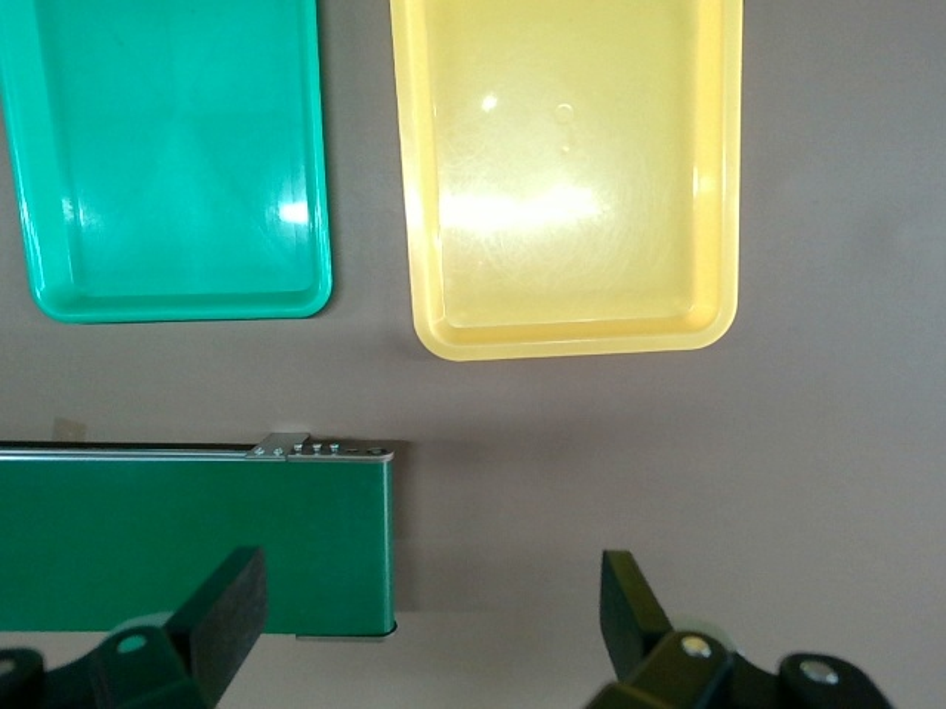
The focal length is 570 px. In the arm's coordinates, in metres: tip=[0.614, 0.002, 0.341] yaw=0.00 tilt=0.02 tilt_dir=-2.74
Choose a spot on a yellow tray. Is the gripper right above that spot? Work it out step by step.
Yellow tray: at (569, 126)
Where the gripper would land: (467, 376)
Offset right in the image ≈ 0.086 m
Offset up in the image ≈ 0.209 m
Image right, in the arm's axes = (cos(yaw), sin(yaw)) = (cos(0.00), sin(0.00)) = (1.000, 0.000)
Image up, in the arm's axes = (-sin(yaw), cos(yaw)) = (0.000, 1.000)
Move = offset right · image right + offset up · image up = 0.086 · (1.000, 0.000) + 0.209 · (0.000, 1.000) = (0.086, 0.209) m
Goal = tip + move = (0.614, 0.002) + (0.086, 0.209) = (0.700, 0.211) m
Distance to move = √(0.086² + 0.209²) = 0.226 m
Lined up (within 0.02 m)? 0.226 ≥ 0.02, so no
